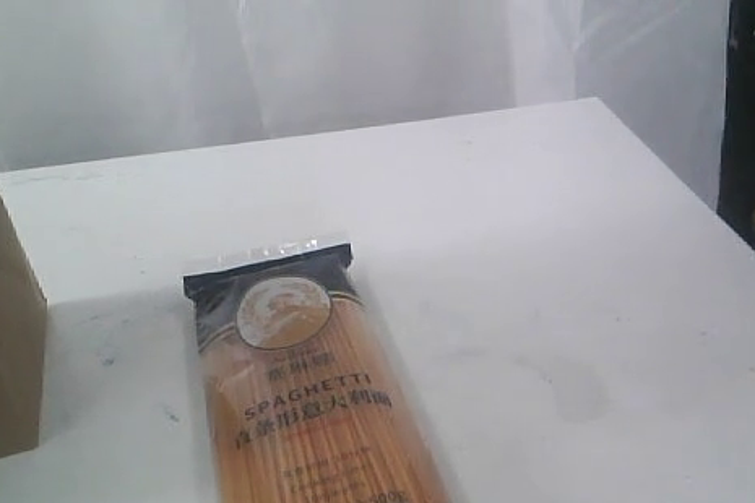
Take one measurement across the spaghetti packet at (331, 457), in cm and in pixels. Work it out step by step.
Physical size: about 9.0 cm
Endpoints: (217, 474), (424, 444)
Size in the image = sqrt((424 - 217)^2 + (474 - 444)^2) = 209 px
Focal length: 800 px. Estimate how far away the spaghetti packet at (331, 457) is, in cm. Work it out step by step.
Depth = focal length * physical size / size in the image = 800 * 9.0 / 209 = 34.4 cm
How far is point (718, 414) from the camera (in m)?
0.373
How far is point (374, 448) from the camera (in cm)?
33.0
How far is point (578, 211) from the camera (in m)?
0.546
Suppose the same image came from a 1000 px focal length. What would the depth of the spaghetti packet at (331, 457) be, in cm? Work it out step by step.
Depth = focal length * physical size / size in the image = 1000 * 9.0 / 209 = 43.1 cm
